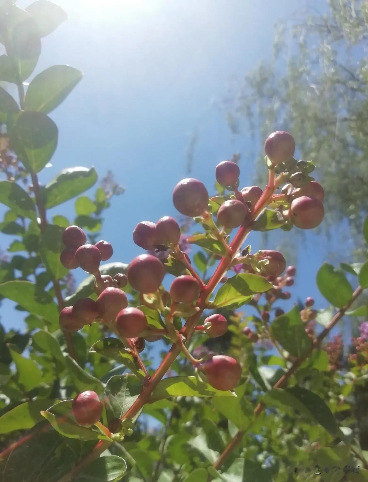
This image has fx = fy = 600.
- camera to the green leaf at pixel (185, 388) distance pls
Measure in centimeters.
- roughly 15 centimetres
